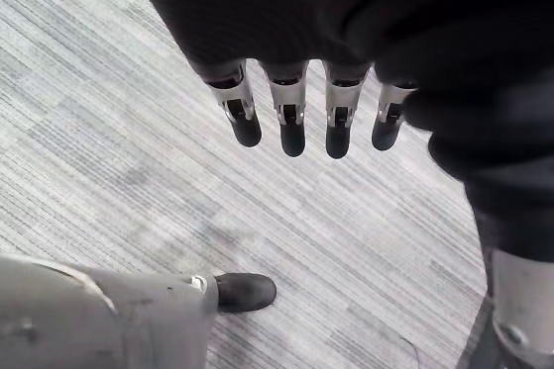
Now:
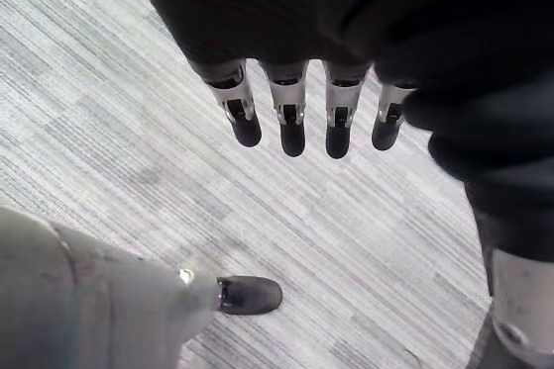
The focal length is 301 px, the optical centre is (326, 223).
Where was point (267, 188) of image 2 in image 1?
[256, 183]
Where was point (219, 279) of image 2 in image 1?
[215, 279]
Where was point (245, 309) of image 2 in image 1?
[240, 306]
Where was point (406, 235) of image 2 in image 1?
[401, 224]
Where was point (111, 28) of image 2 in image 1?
[88, 24]
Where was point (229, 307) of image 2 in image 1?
[223, 304]
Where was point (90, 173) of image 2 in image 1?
[77, 176]
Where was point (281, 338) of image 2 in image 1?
[277, 333]
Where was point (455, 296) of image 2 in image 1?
[451, 283]
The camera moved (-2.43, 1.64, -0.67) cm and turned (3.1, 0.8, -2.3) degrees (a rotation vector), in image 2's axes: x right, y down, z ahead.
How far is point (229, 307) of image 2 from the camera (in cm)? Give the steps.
Match in image 1: (223, 304)
Lens distortion: small
Without the rotation = (223, 304) rotated by (-3.1, -0.8, 2.3) degrees = (213, 318)
Parallax in x = 213 − 229 = -16 px
Pixels from centre = 213 − 326 = -113 px
Depth = (focal length × move right − pixels from centre × move ahead) ÷ parallax = (301 × (-2.43) − (-113) × (-0.67)) ÷ (-16) = (-731.43 − 75.71) ÷ (-16) = -807.14 ÷ (-16) = 50.4 cm
